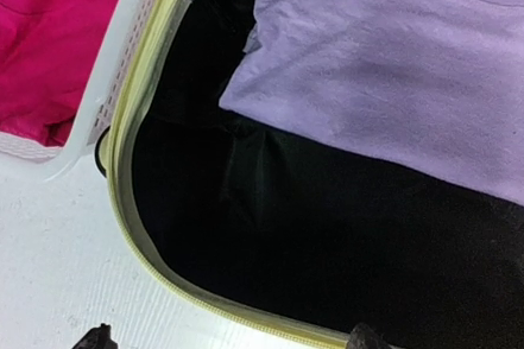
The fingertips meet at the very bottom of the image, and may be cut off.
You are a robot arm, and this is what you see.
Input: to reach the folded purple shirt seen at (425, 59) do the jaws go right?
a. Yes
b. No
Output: a.
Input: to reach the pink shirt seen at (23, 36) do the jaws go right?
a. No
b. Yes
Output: a.
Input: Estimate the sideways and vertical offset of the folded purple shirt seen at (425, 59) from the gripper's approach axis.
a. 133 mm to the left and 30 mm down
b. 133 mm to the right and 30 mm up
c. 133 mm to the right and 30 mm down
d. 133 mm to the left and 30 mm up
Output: b.
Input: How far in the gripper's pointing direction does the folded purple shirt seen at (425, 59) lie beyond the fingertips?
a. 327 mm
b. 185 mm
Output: b.
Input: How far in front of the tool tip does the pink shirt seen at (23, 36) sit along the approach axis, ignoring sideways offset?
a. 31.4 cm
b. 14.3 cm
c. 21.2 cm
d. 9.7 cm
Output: a.
